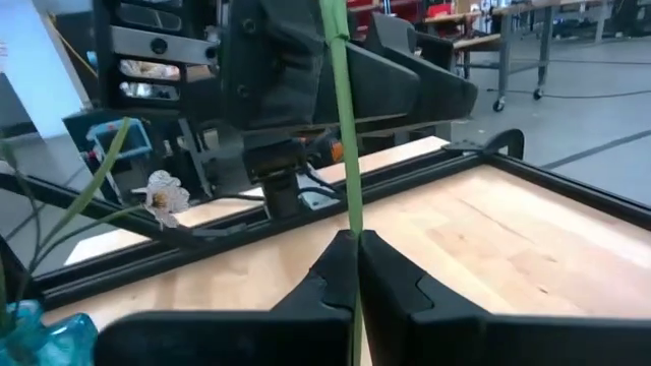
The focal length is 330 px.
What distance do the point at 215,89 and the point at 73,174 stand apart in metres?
4.112

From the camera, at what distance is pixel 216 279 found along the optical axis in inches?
16.84

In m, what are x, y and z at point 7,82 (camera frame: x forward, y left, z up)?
(4.219, 4.131, 1.330)

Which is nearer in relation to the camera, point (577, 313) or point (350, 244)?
point (350, 244)

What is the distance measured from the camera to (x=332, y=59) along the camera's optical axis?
102mm

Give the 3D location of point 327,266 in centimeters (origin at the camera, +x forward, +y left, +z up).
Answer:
(7.6, 0.0, -1.9)

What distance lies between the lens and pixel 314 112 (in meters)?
0.117

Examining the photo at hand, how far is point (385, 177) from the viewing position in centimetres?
58.0

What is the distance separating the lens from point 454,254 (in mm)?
393

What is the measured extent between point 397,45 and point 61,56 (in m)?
5.426

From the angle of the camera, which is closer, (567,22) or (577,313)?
(577,313)

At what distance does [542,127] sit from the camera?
9.269ft

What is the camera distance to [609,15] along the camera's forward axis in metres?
4.930

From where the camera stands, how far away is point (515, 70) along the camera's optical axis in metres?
3.308

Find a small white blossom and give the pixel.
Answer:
[163, 193]

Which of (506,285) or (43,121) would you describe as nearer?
(506,285)

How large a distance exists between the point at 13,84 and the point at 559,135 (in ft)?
20.031

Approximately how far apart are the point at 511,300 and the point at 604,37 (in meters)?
7.008
